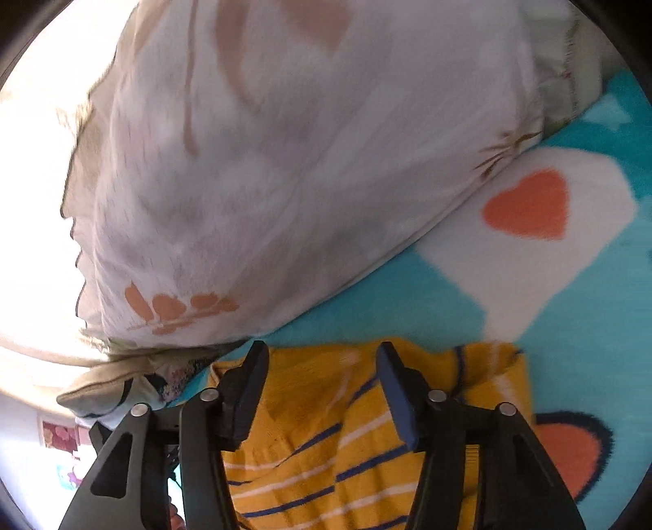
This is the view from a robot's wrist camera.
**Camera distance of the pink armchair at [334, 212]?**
Can't see any pink armchair

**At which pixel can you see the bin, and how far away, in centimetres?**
Bin not found

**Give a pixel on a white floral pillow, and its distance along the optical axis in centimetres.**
[285, 163], 8.8 centimetres

